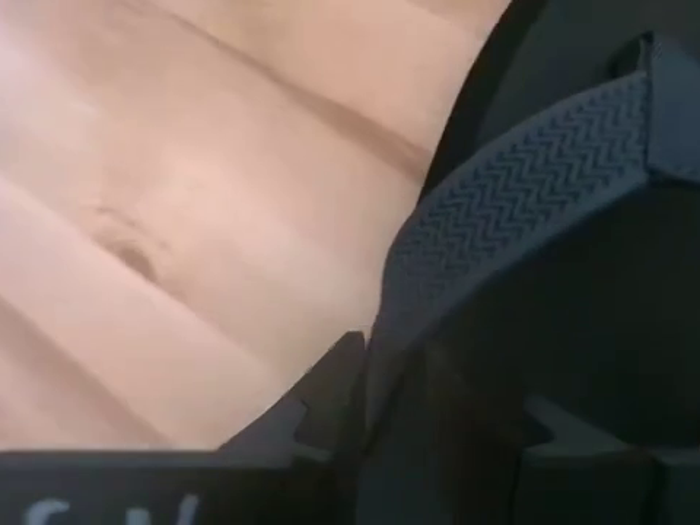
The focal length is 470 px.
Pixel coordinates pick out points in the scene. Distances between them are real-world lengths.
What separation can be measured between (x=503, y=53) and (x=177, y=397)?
165 millimetres

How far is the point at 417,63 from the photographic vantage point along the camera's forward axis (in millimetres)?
170

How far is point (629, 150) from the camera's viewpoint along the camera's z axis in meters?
0.082

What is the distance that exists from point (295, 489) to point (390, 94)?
157mm

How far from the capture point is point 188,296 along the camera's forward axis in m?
0.178

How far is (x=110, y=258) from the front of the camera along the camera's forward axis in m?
0.185

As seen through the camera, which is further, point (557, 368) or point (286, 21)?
point (286, 21)

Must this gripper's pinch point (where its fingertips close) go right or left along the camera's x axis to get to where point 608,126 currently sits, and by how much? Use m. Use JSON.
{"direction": "right", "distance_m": 0.034}

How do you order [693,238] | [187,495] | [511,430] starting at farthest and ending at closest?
[693,238], [511,430], [187,495]

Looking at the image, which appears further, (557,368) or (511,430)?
(557,368)

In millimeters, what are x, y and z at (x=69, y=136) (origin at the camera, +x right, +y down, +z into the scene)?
(-114, -51, 193)

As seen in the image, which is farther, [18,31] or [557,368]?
[18,31]

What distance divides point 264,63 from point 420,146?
68 millimetres

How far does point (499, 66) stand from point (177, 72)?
0.121 m

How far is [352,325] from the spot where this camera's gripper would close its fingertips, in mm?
59

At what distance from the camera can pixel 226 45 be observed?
0.602 feet

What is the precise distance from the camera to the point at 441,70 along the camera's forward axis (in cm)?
16.8

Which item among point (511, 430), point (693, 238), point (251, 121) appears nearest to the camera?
point (511, 430)

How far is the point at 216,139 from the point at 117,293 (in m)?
0.071

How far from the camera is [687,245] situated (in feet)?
0.469

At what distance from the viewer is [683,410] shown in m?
0.143

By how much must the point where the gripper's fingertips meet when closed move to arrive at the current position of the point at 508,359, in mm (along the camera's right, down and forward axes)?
(39, 11, 41)

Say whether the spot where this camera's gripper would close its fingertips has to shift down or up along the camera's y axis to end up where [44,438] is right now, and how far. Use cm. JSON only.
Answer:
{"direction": "down", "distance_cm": 4.9}

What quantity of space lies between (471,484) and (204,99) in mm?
163

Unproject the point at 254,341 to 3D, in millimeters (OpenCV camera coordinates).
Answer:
(-35, 29, 172)

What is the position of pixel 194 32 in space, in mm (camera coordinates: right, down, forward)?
(-61, -90, 187)

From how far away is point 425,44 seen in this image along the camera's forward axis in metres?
0.170
